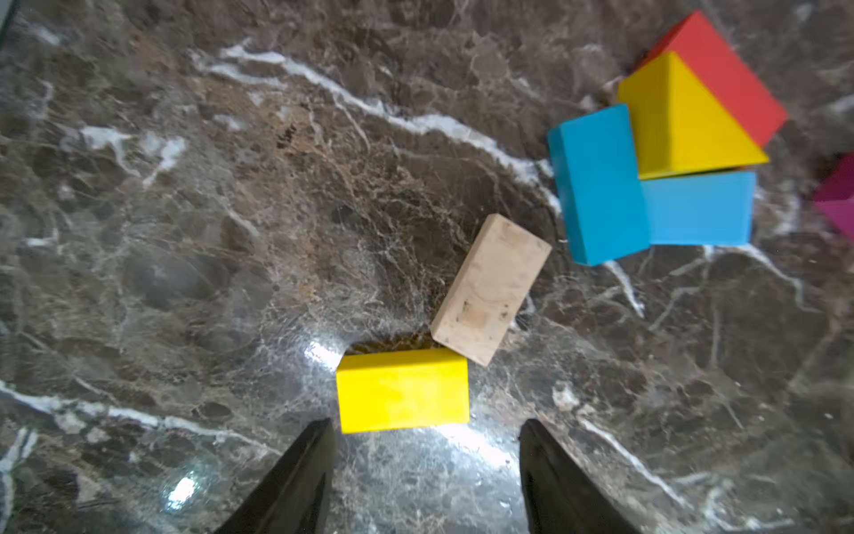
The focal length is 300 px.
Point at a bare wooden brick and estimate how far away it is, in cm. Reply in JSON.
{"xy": [492, 288], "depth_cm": 13.3}
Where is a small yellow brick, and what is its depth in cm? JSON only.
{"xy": [401, 390], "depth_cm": 13.7}
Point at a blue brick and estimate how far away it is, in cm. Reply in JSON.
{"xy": [598, 185], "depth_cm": 12.8}
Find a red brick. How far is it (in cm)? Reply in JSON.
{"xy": [725, 74], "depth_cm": 12.4}
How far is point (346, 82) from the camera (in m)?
0.13
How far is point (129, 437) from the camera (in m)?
0.15
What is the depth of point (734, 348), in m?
0.16
